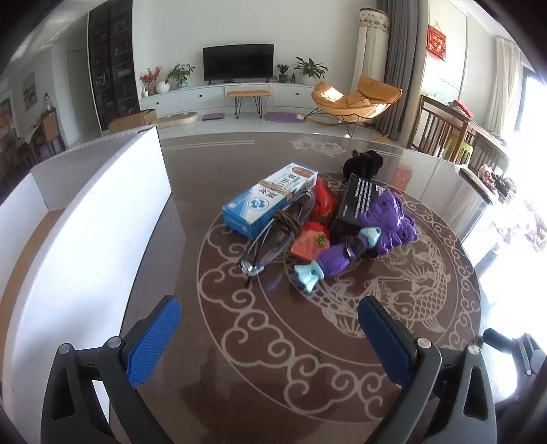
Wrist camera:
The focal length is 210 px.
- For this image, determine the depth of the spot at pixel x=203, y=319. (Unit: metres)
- 0.155 m from the camera.
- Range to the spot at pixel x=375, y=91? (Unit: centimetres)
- Somewhere near 158.4 cm.
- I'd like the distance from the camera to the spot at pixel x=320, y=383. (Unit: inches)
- Around 4.8 in.
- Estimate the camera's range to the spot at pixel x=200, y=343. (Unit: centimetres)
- The camera is 14.0 cm from the spot at pixel x=200, y=343.
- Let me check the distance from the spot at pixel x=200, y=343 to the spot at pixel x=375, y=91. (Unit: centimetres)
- Somewhere around 242.6 cm.
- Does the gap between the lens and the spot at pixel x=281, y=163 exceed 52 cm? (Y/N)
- N.
